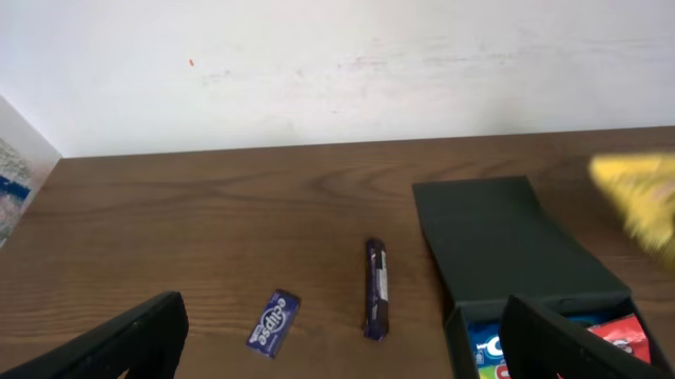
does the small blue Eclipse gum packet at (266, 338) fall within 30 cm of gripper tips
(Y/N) N
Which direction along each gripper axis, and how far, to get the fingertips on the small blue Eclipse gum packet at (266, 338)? left by 9.3 cm; down by 28.3 cm; forward by 23.1 cm
